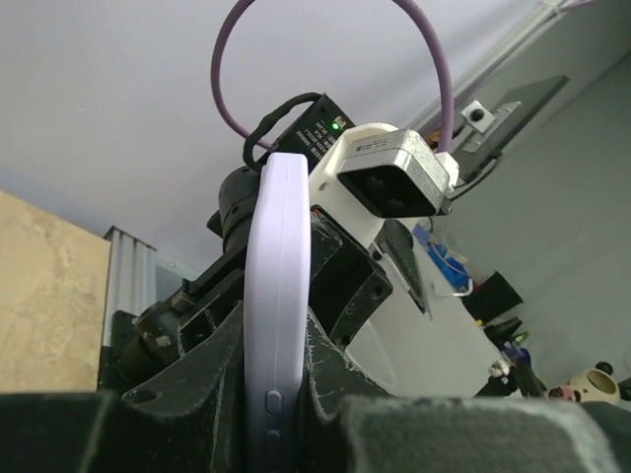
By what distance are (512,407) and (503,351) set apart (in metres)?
2.791

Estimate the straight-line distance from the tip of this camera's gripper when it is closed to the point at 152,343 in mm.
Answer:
452

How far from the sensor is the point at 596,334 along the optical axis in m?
2.349

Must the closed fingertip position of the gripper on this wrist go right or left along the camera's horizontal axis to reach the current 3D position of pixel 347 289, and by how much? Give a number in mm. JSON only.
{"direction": "right", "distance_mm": 31}

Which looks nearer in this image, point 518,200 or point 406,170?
point 406,170

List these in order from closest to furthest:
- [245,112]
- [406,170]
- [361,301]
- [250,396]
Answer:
[250,396]
[406,170]
[361,301]
[245,112]

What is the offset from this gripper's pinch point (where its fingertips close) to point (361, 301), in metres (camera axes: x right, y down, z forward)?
(0.039, 0.009, 0.082)

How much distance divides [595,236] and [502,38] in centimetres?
224.4

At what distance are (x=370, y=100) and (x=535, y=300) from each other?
2.298 metres

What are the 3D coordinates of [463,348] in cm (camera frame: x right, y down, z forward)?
(83.9, 63.5, 242.8)

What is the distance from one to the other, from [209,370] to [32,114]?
70.9cm

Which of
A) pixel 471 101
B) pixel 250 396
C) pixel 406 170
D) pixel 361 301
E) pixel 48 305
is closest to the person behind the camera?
pixel 250 396

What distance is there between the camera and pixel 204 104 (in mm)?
692

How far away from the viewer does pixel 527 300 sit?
8.620 feet

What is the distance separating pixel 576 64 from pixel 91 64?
3.031 m

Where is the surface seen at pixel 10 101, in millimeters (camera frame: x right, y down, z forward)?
(-452, -199, 603)

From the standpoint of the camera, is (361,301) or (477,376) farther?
(477,376)

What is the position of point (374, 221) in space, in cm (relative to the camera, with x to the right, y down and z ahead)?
(3.2, -0.8, 23.7)

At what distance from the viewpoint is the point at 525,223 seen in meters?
2.835

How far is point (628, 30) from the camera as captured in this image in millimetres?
2703

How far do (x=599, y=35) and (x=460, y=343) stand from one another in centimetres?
207.2

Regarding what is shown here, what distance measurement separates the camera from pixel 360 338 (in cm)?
135.0

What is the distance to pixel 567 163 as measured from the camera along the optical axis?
2.819m

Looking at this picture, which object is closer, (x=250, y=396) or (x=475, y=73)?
(x=250, y=396)

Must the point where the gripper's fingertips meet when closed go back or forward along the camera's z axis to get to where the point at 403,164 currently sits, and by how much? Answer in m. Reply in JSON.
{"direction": "forward", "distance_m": 0.041}

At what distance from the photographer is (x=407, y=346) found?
2.571m

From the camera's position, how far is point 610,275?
2.418 metres
